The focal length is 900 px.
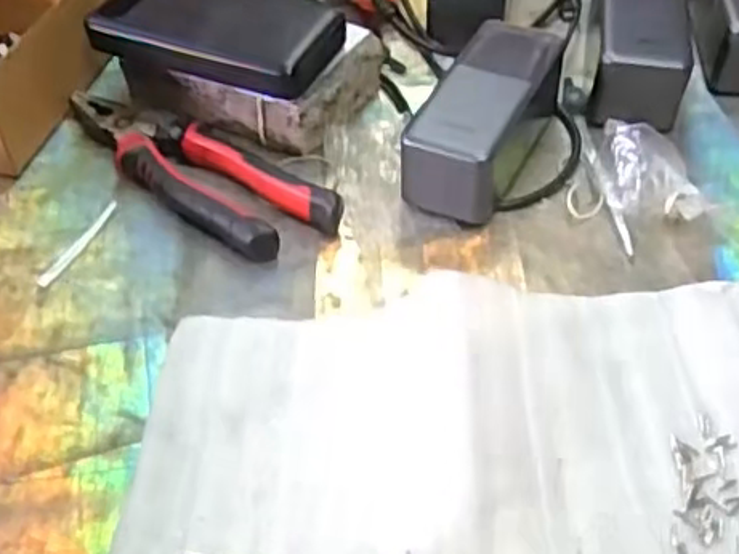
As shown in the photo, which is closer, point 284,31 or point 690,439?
point 690,439

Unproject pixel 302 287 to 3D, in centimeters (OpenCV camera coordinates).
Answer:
(-3.7, 0.6, 49.2)

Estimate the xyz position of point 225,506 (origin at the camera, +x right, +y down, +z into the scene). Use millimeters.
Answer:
(-64, 102, 397)

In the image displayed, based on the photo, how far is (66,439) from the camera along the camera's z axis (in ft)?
1.391

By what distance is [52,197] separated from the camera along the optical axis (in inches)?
21.24

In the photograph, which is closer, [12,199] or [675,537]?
[675,537]

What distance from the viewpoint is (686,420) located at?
423 millimetres

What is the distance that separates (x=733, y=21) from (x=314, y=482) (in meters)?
0.386

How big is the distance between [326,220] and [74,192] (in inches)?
6.39

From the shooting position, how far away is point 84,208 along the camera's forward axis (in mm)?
532

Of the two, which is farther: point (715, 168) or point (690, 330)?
point (715, 168)

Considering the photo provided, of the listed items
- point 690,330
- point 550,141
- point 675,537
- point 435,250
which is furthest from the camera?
point 550,141

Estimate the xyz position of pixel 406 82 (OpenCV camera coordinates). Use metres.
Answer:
(0.025, -0.130, 0.606)

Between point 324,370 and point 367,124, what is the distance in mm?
204

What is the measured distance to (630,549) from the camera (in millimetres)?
381

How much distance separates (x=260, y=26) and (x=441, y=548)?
1.043 ft

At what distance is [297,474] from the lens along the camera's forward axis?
40.5 cm

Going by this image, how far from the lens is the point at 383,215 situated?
514 mm

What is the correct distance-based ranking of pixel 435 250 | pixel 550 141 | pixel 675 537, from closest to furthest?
pixel 675 537 < pixel 435 250 < pixel 550 141

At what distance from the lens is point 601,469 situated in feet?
1.328

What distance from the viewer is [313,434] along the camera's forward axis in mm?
416

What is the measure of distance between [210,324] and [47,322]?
92 mm

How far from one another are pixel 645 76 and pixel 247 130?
0.801 ft
